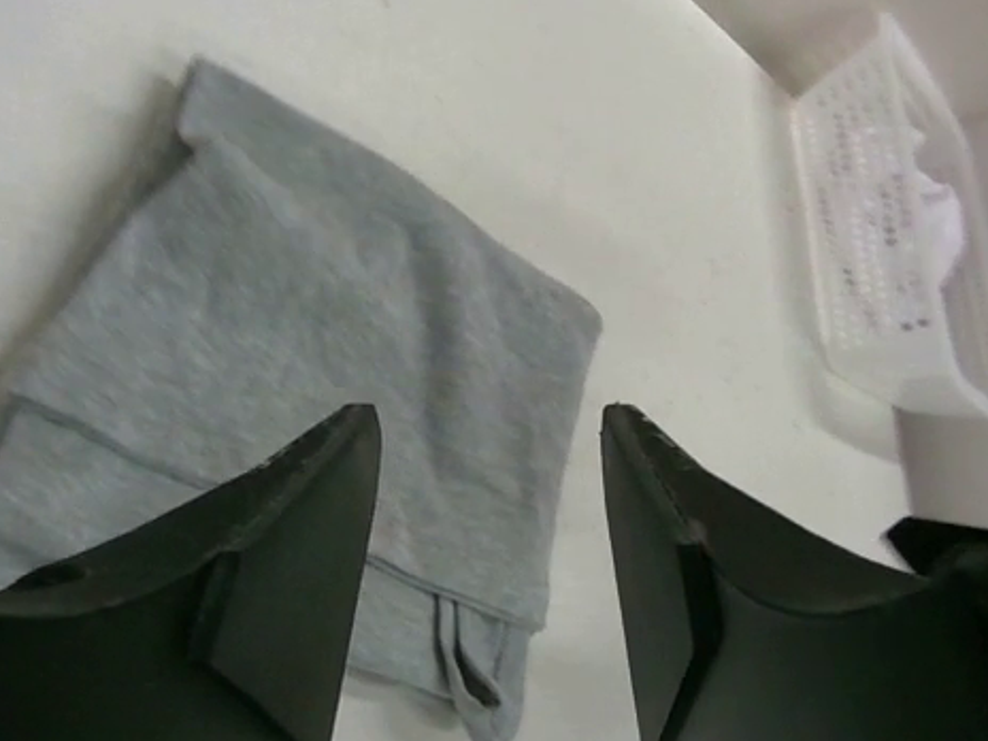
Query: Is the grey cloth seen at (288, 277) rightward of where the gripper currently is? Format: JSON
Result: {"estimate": false}
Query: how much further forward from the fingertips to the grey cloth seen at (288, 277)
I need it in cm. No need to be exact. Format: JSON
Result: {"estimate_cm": 11}
